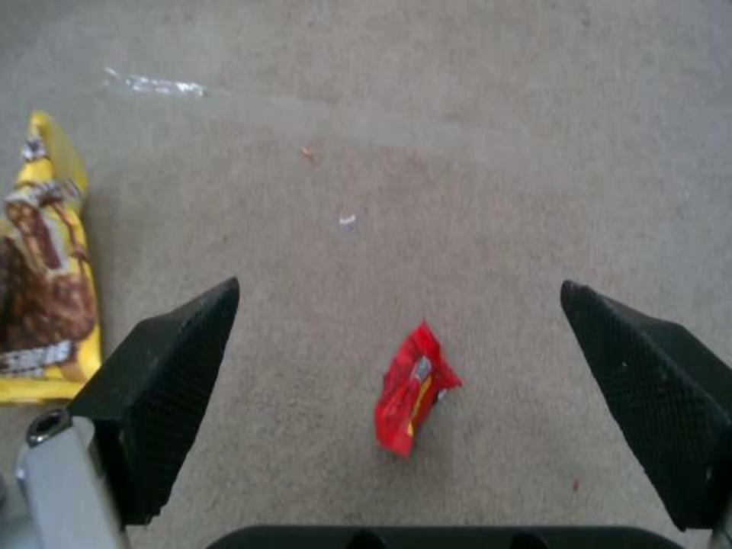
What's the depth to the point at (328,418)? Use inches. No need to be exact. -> 9
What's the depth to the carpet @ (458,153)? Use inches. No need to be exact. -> 14
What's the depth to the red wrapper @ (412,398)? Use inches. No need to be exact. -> 8
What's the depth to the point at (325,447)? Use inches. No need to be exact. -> 9
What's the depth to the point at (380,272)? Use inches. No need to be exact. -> 11
